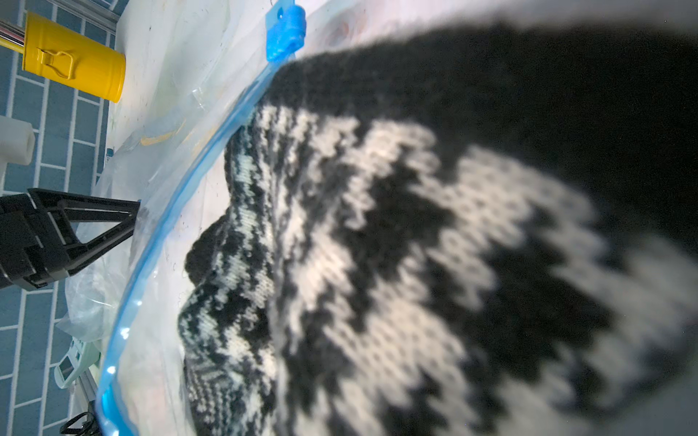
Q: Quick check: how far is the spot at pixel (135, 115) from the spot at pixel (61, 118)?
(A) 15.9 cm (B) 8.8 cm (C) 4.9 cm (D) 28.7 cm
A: (D) 28.7 cm
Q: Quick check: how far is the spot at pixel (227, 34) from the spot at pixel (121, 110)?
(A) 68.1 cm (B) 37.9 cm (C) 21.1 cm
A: (B) 37.9 cm
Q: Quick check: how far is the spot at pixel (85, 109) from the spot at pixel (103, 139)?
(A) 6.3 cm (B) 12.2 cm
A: (A) 6.3 cm
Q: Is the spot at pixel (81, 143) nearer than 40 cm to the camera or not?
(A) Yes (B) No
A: (B) No
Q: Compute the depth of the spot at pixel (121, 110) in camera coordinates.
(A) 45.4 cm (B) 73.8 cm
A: (A) 45.4 cm
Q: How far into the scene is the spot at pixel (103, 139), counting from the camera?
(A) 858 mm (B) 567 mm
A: (B) 567 mm
